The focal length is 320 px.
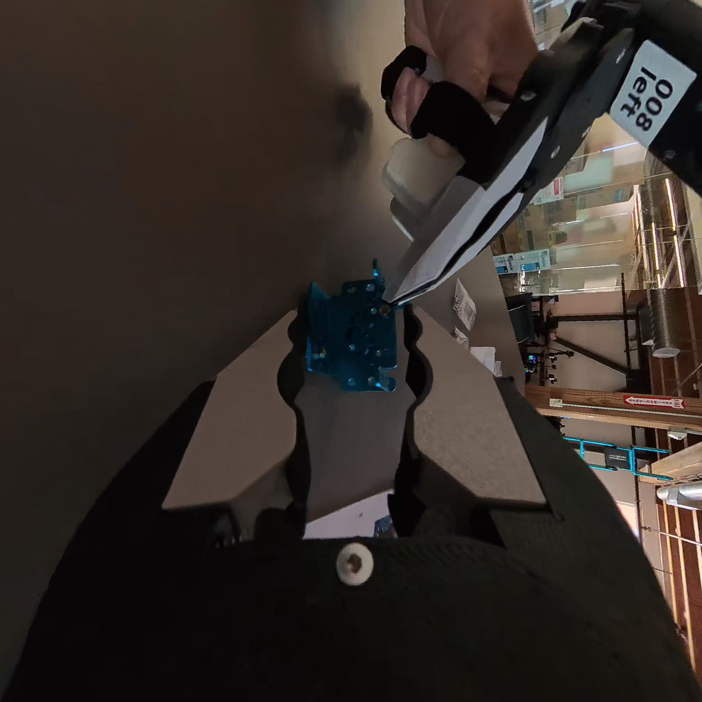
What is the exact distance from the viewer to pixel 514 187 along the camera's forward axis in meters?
0.163

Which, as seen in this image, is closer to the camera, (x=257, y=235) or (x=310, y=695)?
(x=310, y=695)

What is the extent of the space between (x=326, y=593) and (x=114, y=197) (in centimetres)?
10.9

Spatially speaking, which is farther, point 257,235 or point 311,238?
point 311,238

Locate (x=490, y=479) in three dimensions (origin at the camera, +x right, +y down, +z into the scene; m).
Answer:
(0.029, 0.026, 0.067)

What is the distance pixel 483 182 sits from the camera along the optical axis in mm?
130

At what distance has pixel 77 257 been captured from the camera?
0.085m

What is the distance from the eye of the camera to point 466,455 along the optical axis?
7.2cm

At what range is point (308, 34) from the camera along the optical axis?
0.154m

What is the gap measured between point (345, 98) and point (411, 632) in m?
0.230

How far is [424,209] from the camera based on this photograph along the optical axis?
0.494 feet

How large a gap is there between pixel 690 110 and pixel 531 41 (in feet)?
0.259

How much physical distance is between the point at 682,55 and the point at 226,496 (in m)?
0.231

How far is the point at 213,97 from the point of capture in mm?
115

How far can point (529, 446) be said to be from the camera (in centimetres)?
7.3

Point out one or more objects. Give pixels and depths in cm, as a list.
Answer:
- bracket (349, 349): 15.7 cm

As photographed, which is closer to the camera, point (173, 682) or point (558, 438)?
point (173, 682)

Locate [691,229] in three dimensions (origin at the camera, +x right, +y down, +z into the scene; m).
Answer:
(3.734, -1.337, 3.389)
